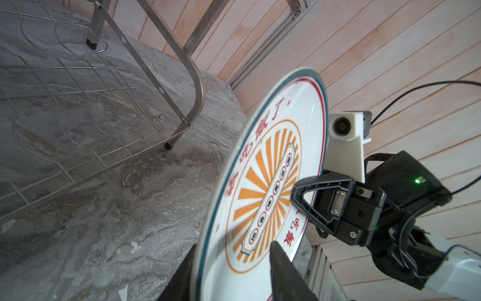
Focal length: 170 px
The side of the gripper that the plate at <278, 152> is on is the right.
From the wrist cam's viewpoint, getting the tool on the plate at <278, 152> means going up.
